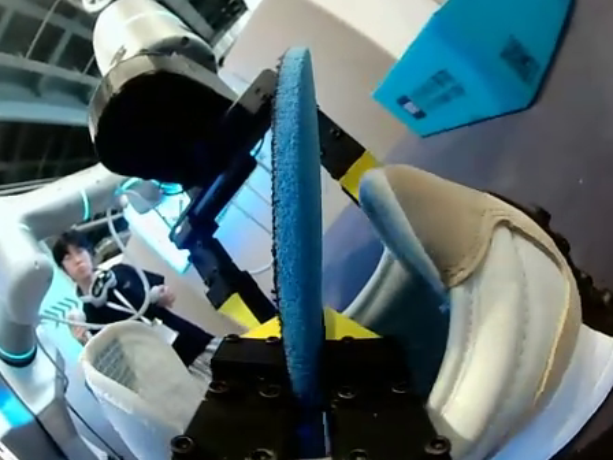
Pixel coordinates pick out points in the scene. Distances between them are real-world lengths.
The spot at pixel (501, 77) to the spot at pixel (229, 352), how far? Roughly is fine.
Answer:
33 centimetres
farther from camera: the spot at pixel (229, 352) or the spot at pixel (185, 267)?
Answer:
the spot at pixel (185, 267)
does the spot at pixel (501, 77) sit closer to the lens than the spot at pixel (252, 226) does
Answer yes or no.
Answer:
yes
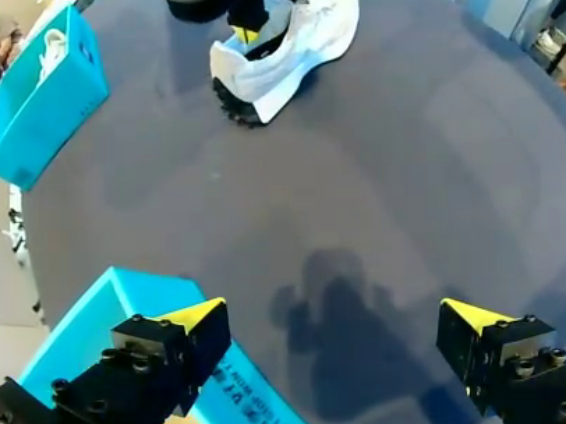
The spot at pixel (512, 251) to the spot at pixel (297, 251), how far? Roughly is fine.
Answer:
26 centimetres
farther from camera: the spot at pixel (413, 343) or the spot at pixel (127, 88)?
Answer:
the spot at pixel (127, 88)
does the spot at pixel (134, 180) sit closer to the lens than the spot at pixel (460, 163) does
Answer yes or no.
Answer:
no
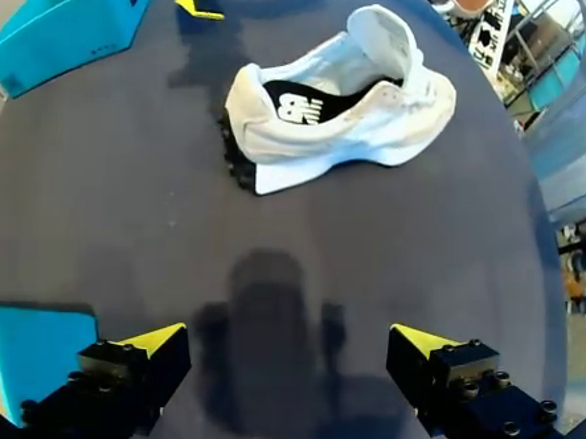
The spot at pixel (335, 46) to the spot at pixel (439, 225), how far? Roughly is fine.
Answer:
22 centimetres
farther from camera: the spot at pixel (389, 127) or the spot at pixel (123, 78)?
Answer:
the spot at pixel (123, 78)
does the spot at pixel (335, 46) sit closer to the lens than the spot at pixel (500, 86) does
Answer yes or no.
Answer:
yes
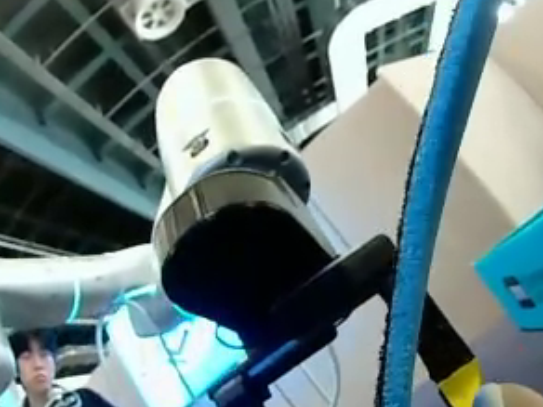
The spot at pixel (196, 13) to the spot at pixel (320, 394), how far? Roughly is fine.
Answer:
472 centimetres
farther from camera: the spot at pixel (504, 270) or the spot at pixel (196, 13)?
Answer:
the spot at pixel (196, 13)
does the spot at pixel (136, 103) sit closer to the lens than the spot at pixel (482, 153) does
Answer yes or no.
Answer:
no
